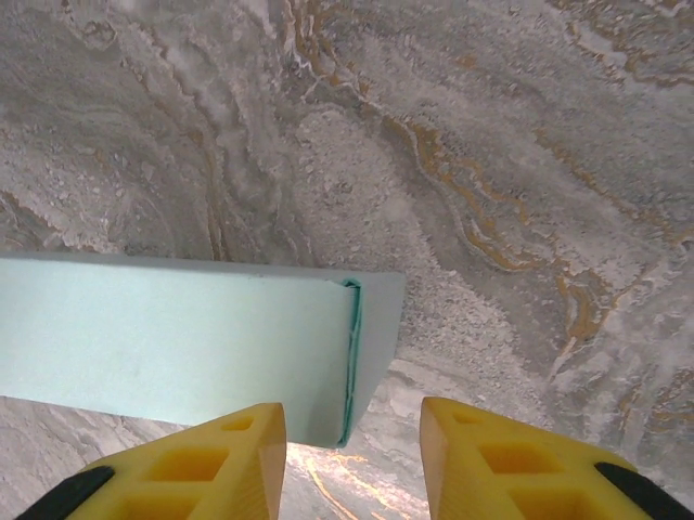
Say whether pixel 493,39 sits closer to the lens than the paper box located at 174,341 does. Answer yes or no.
Answer:
no
Distance of pixel 626,207 relative to pixel 408,450?
Answer:
5.7 inches
how far away is pixel 408,450 from the camera in this shot
Answer:
7.9 inches
I'm wondering how far the paper box located at 174,341 is from pixel 171,125.
Answer:
6.3 inches
